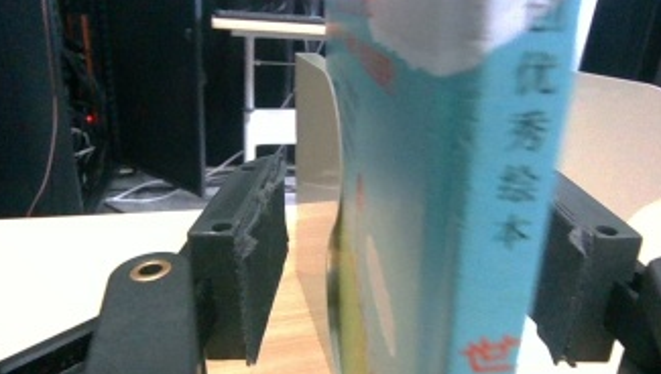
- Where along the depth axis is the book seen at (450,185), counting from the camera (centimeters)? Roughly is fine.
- The book seen at (450,185) sits about 4cm away.
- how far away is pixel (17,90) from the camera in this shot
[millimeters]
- I'd estimate 1135mm.
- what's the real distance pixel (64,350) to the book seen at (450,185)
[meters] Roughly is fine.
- About 0.06m.
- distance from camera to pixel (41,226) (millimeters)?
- Approximately 401mm.
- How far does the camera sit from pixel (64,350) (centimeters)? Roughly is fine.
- Maybe 7cm.
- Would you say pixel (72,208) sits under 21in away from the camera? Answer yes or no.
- No
